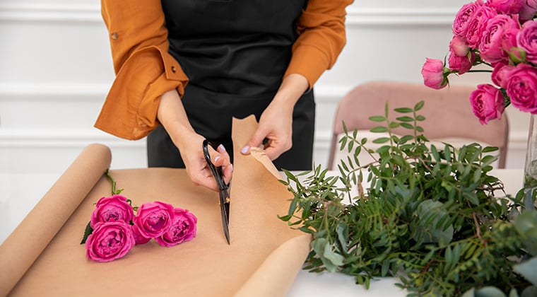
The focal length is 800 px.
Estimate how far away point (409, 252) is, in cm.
117.2
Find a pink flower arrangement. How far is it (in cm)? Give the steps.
Position in the image: (133, 228)
Opposite edges: (84, 234), (196, 218)
Size in the image = sqrt((196 - 84)**2 + (234 - 218)**2) = 113 px
Real size ~ 18.1 cm
Distance from the camera = focal length * real size / size in the image = 800 * 18.1 / 113 = 128.1 cm
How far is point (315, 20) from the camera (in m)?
1.86
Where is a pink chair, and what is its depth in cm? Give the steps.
Position in the image: (435, 112)
Opposite edges: (338, 105), (507, 124)
Size in the image = sqrt((507 - 338)**2 + (124 - 105)**2) = 170 px
Real size ~ 46.5 cm
Distance from the camera = focal length * real size / size in the image = 800 * 46.5 / 170 = 218.8 cm
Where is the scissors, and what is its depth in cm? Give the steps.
Position in the image: (222, 191)
Opposite edges: (206, 139), (229, 243)
Size in the image = sqrt((229 - 206)**2 + (243 - 139)**2) = 107 px
Real size ~ 18.4 cm
Distance from the camera = focal length * real size / size in the image = 800 * 18.4 / 107 = 137.6 cm
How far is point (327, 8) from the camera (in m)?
1.85
